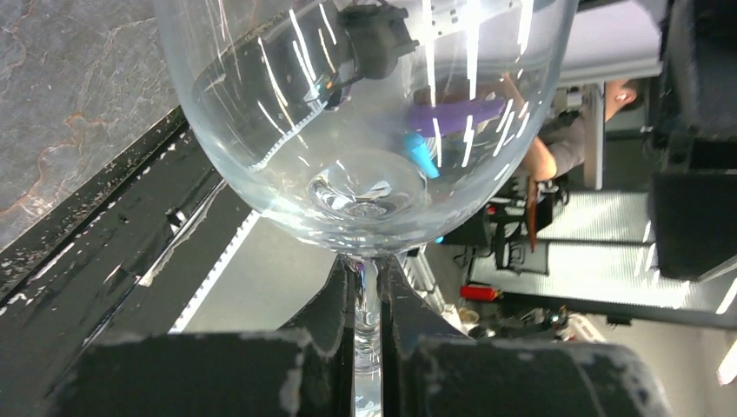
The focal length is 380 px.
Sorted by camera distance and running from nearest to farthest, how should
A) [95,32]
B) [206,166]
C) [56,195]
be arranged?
1. [56,195]
2. [95,32]
3. [206,166]

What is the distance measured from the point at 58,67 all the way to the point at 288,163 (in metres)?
0.287

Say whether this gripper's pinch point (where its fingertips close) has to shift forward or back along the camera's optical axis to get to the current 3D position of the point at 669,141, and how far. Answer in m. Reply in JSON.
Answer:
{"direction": "forward", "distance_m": 0.028}

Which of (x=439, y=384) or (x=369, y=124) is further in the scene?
(x=369, y=124)

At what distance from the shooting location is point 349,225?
0.330ft

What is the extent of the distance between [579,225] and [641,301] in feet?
2.881

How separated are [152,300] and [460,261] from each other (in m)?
3.933

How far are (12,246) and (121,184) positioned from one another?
0.082 m

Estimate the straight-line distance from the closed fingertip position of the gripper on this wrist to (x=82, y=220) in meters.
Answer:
0.260

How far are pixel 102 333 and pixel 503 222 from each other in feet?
13.259

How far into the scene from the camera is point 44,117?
26.4cm

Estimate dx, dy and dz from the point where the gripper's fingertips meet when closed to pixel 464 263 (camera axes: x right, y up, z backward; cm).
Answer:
(100.9, -58.1, -407.7)

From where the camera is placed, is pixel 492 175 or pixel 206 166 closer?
pixel 492 175

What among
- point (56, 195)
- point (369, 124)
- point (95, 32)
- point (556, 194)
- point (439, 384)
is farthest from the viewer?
point (556, 194)

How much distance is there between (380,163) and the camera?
95 millimetres

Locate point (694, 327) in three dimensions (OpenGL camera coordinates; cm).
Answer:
(282.0, -103.0, -328.5)

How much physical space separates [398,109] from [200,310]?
0.355m

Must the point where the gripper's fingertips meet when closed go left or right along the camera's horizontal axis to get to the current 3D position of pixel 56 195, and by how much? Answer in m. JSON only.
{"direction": "left", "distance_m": 0.228}

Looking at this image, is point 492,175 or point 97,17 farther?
point 97,17

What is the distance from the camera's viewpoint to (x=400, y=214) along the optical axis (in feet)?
0.328

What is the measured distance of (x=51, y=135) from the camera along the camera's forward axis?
0.267m

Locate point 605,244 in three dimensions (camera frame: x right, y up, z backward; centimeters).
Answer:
(228.9, -34.1, -371.1)

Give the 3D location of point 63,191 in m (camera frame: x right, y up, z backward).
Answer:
(-0.228, 0.014, -0.274)

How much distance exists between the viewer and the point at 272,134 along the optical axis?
0.306 feet

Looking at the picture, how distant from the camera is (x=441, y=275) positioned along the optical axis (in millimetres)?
3470

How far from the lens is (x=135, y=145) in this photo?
1.045ft

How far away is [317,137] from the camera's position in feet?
0.306
